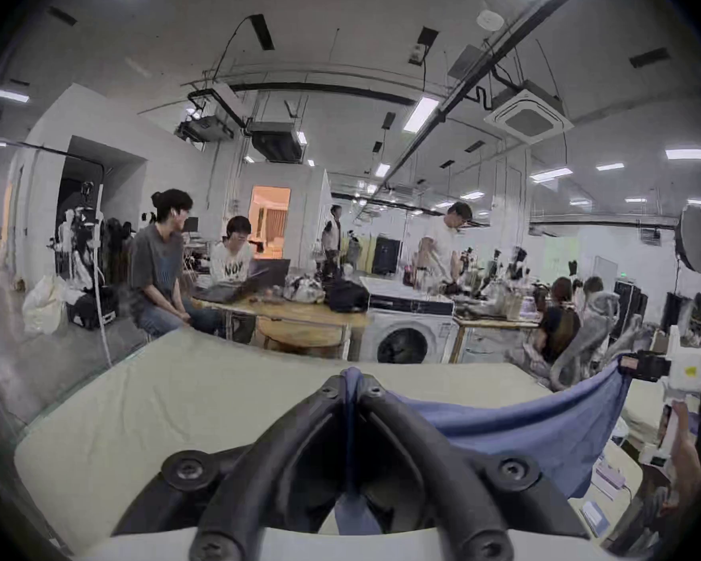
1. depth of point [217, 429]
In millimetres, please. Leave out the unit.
478
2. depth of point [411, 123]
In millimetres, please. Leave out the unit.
3287
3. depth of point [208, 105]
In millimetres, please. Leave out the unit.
3368
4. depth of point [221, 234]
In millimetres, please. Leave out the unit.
5070
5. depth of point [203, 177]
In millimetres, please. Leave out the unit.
4627
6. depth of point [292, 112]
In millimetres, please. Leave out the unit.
5694
